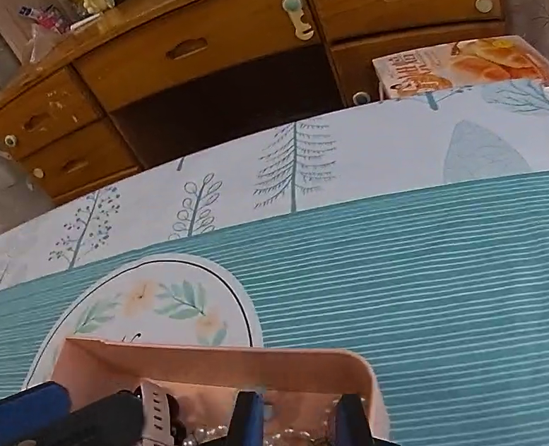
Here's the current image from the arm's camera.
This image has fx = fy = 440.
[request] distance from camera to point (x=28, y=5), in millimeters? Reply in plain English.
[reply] The z-distance from the camera to point (x=28, y=5) is 1392 mm.
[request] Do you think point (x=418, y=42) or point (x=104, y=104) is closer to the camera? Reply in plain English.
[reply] Between point (x=104, y=104) and point (x=418, y=42), the nearer to the camera turns out to be point (x=418, y=42).
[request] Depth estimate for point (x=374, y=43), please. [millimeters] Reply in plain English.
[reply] The distance from the camera to point (x=374, y=43) comes out to 949 mm.
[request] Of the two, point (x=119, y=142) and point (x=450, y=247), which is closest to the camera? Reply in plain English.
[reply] Between point (x=119, y=142) and point (x=450, y=247), the one closer to the camera is point (x=450, y=247).
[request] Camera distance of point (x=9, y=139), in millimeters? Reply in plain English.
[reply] In this image, the depth of point (x=9, y=139) is roughly 1244 mm.
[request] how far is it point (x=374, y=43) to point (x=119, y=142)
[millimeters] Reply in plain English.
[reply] Going straight from point (x=374, y=43) to point (x=119, y=142) covers 766 mm.
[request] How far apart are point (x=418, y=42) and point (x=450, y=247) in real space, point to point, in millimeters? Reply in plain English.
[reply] distance from point (x=418, y=42) to point (x=450, y=247) is roughly 844 mm
